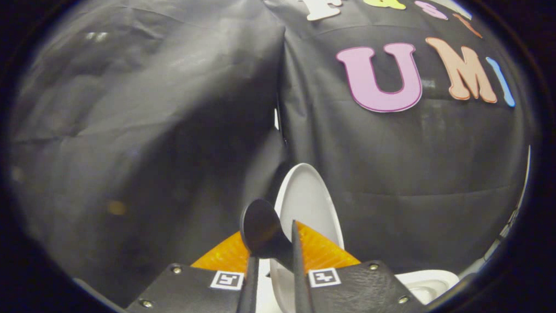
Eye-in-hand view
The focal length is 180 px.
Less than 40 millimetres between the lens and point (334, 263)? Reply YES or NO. NO
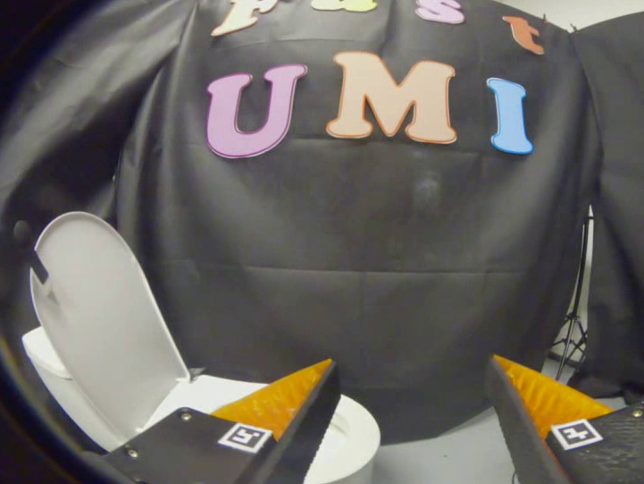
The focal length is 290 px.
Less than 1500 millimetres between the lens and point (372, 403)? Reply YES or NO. YES
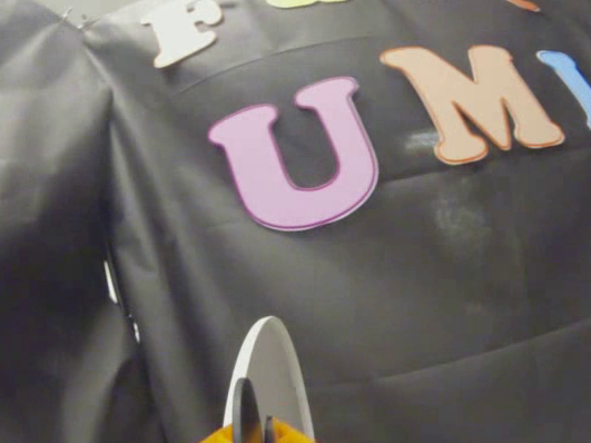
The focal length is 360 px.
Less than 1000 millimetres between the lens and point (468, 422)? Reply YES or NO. YES
